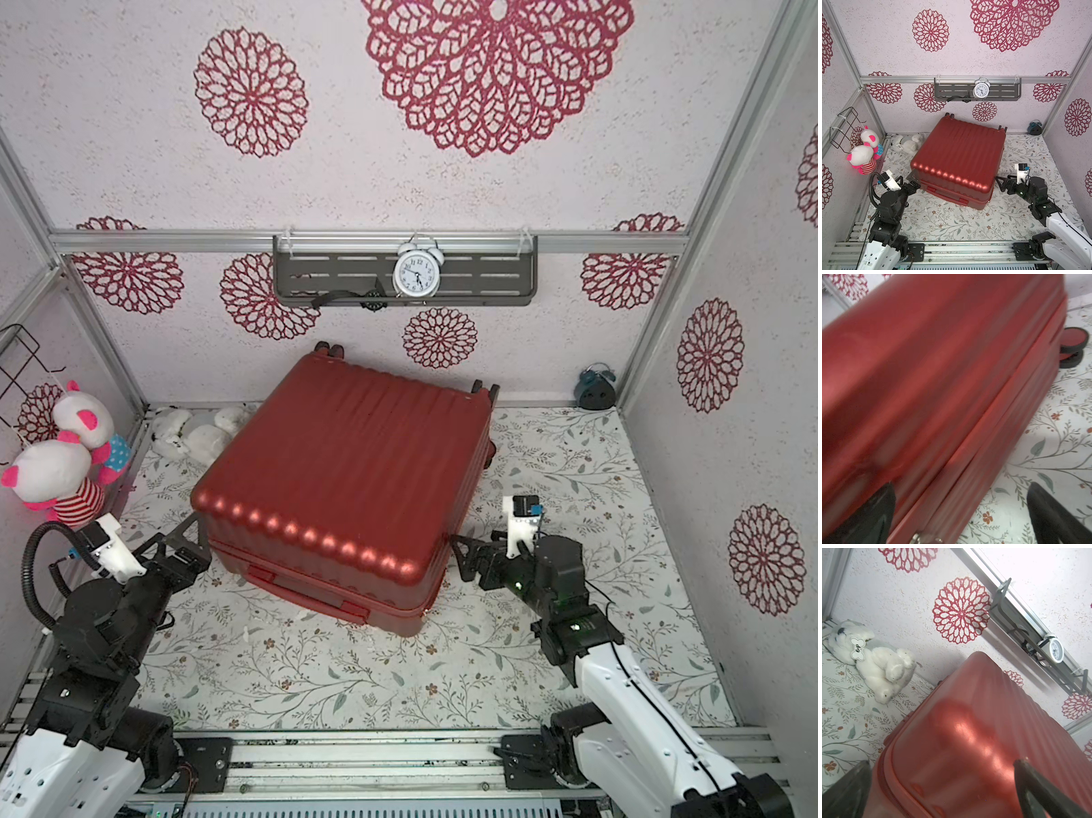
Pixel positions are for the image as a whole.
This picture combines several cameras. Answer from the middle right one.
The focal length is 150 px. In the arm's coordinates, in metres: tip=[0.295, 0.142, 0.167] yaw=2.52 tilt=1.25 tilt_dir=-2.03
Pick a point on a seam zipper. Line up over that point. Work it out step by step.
Seam zipper: pixel (980, 423)
Spot straight below the gripper: (1016, 526)
Offset right in the image ≈ 0.013 m, ignoring height (the point only appears left of the landing spot because of the viewpoint)
Offset up in the image ≈ 0.055 m
Image right, in the arm's axes = (cos(yaw), sin(yaw)) = (cos(2.52), sin(2.52)) = (-0.813, 0.582)
Image up, in the arm's axes = (-sin(yaw), cos(yaw)) = (-0.582, -0.813)
Move = offset right × image right + offset up × image up = 0.013 × (-0.813, 0.582) + 0.055 × (-0.582, -0.813) = (-0.043, -0.037) m
Goal = tip + move = (0.295, 0.142) + (-0.043, -0.037) = (0.252, 0.105) m
Distance to move = √((-0.043)² + (-0.037)²) = 0.057 m
Already lined up (within 0.02 m)? 0.057 ≥ 0.02, so no
